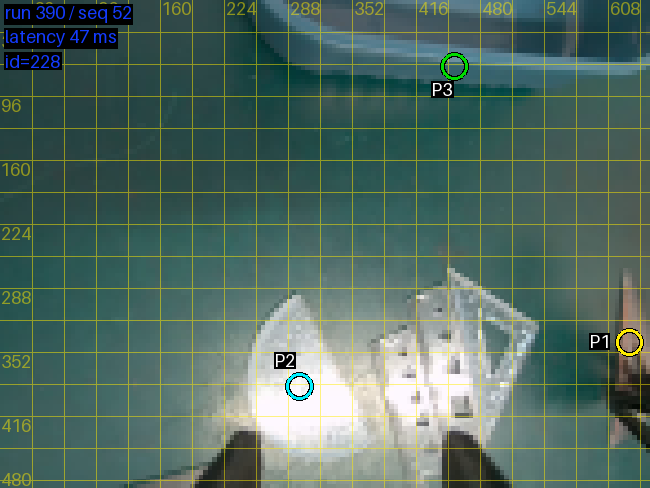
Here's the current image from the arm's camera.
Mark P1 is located 30 cm from the end effector's fingertips.
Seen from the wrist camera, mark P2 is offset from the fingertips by 3 cm left.
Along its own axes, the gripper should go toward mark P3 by 5 cm right and 9 cm up.
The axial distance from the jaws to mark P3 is 13 cm.
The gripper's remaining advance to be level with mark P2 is 10 cm.
